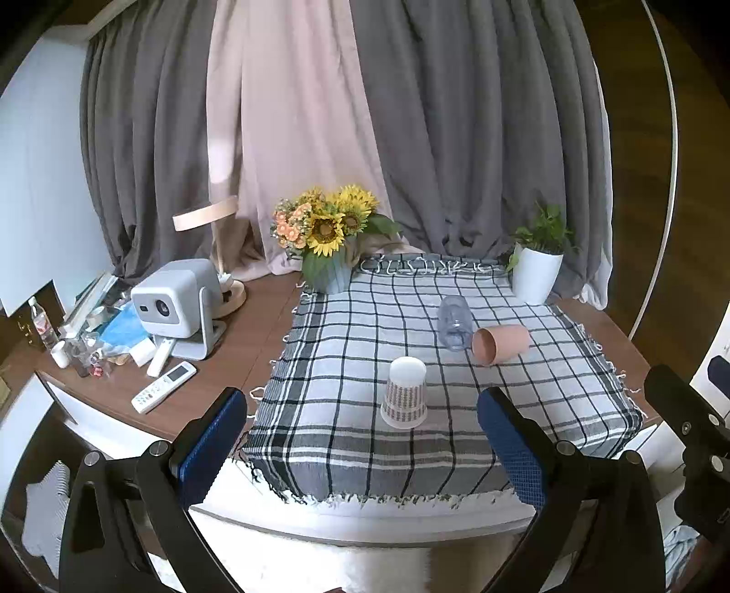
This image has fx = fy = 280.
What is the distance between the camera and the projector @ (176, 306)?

439 millimetres

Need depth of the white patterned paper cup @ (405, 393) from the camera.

360 millimetres

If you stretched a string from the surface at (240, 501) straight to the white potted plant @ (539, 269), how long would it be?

912 millimetres

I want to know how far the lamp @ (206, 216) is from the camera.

539 millimetres

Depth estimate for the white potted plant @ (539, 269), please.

604 millimetres

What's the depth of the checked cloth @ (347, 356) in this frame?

532 millimetres

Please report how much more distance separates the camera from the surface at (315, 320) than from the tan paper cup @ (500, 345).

191 millimetres

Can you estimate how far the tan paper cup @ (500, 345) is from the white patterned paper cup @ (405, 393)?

213 millimetres

